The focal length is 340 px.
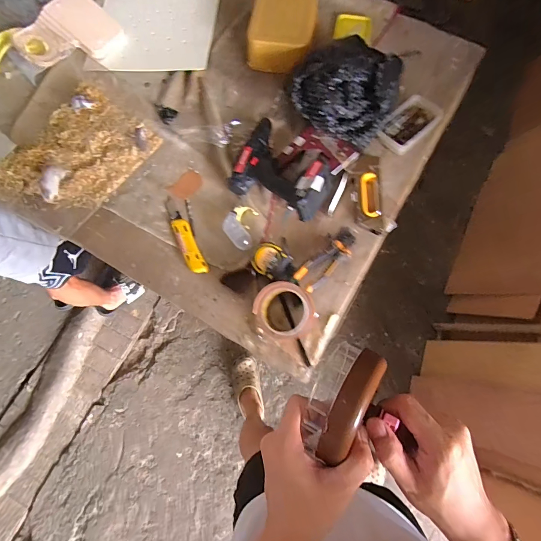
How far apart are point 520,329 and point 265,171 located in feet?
3.291

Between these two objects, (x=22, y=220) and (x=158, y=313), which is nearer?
(x=22, y=220)

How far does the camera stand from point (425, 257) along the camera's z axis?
58.59 inches

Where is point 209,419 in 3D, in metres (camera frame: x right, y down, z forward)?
(-0.240, 0.588, 1.325)

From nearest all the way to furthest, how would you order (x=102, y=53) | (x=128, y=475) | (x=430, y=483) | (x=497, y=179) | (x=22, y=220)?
(x=430, y=483), (x=22, y=220), (x=102, y=53), (x=128, y=475), (x=497, y=179)

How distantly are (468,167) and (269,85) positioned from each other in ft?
4.328

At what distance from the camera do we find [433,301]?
1447 mm

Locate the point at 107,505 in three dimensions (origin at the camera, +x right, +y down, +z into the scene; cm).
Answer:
(-60.9, 87.7, 125.3)

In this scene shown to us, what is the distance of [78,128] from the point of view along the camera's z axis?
2.588 ft

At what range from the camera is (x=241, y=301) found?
2.202 feet

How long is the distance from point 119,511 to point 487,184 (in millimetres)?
1980

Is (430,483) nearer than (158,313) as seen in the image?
Yes

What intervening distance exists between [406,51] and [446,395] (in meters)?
1.176

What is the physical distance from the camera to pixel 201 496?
124.5cm

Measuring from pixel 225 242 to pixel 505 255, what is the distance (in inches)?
45.11

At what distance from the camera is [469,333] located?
1245mm

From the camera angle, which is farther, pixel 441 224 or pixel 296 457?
pixel 441 224

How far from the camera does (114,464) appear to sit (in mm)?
1295

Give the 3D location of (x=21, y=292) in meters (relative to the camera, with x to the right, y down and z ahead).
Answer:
(-1.122, 0.099, 1.517)

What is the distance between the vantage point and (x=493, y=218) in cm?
131.3

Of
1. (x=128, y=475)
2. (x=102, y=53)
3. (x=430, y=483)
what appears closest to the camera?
(x=430, y=483)

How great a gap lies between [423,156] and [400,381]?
0.923 meters

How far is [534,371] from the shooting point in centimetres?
108.0
